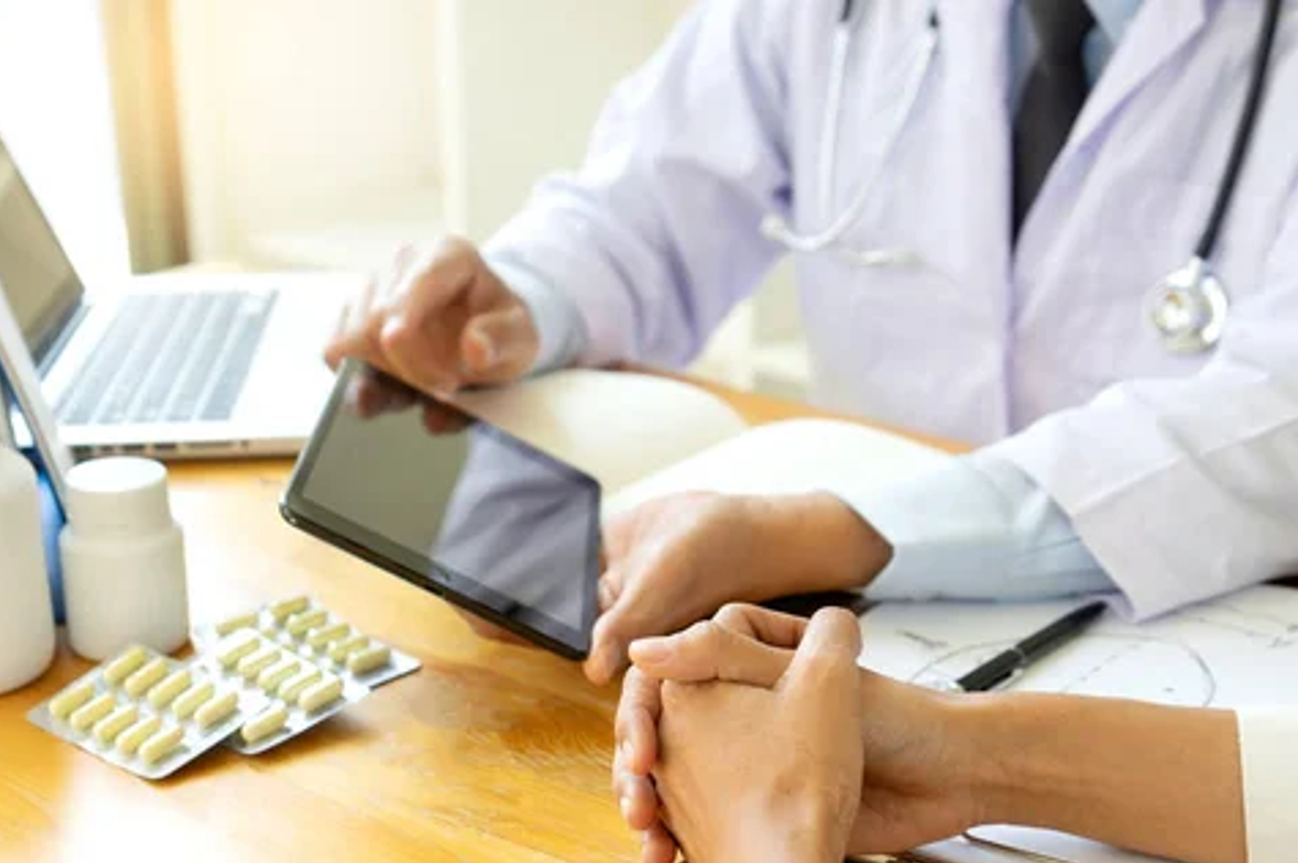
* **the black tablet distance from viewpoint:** 1.33 m.
